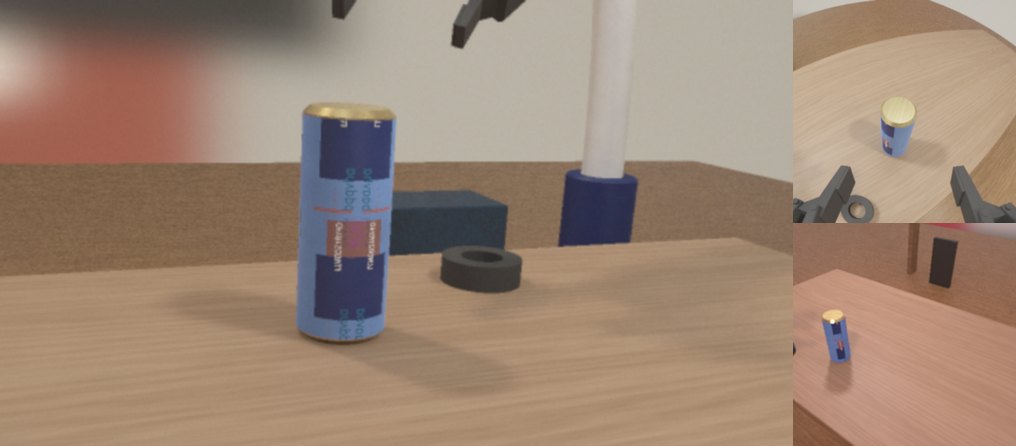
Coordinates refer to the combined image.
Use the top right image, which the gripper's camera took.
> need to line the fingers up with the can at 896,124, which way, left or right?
left
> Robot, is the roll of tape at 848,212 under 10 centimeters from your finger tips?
Nope.
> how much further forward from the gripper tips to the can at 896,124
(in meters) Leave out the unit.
0.091
